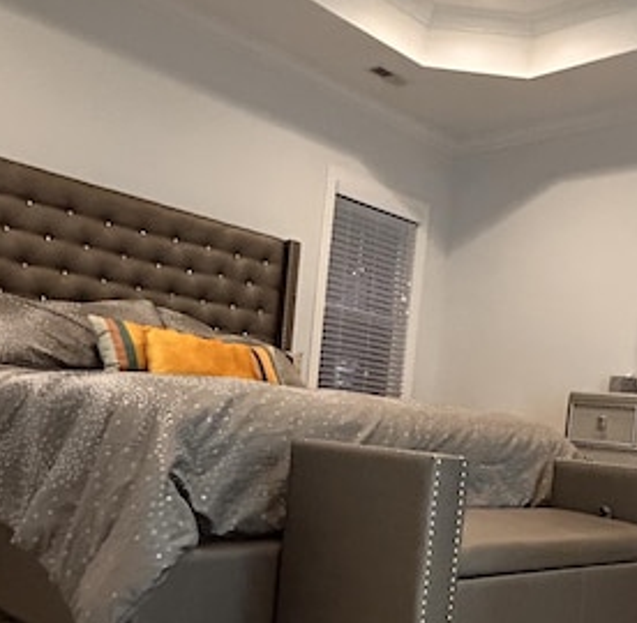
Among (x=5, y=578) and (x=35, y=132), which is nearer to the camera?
(x=5, y=578)

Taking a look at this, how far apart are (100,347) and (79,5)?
1670 millimetres

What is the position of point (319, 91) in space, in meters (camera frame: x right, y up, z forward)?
(0.01, 1.31, 5.32)

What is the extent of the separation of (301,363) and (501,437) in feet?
8.09

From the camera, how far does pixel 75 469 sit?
89.9 inches

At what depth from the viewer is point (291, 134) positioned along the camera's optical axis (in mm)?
5180

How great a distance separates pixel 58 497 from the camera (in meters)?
2.30

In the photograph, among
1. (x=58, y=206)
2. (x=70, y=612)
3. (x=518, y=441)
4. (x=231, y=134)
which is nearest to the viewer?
(x=70, y=612)

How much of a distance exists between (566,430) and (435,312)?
1411 mm

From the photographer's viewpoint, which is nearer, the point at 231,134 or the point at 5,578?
the point at 5,578

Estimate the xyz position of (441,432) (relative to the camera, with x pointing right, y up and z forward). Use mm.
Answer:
(362, -340, 2743)

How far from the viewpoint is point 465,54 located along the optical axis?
4.97 meters

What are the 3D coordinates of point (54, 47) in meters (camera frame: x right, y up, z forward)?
(-1.18, 1.19, 4.08)

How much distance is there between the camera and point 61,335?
3.50 m

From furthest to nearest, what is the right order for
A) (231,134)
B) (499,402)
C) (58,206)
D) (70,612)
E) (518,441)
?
1. (499,402)
2. (231,134)
3. (58,206)
4. (518,441)
5. (70,612)

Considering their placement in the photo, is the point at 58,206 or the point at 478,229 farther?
the point at 478,229

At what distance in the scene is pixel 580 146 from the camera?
18.2 ft

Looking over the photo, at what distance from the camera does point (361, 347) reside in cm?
581

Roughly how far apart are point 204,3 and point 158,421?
298 centimetres

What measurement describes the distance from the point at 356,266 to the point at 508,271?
3.26 feet

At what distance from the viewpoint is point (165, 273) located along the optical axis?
4.42 metres

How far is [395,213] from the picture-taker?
588 centimetres

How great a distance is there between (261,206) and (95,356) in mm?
1730
